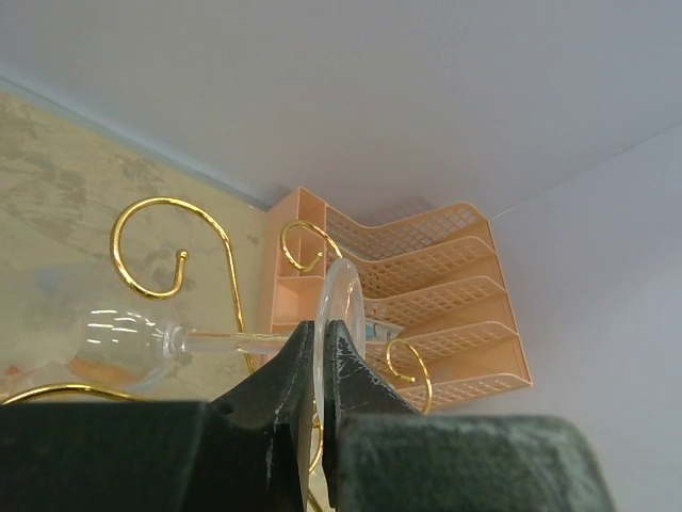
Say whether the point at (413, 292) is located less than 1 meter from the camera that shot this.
yes
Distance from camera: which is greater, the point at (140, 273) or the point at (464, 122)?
the point at (464, 122)
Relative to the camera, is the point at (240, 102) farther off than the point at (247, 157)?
no
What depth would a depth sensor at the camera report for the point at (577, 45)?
0.565 meters
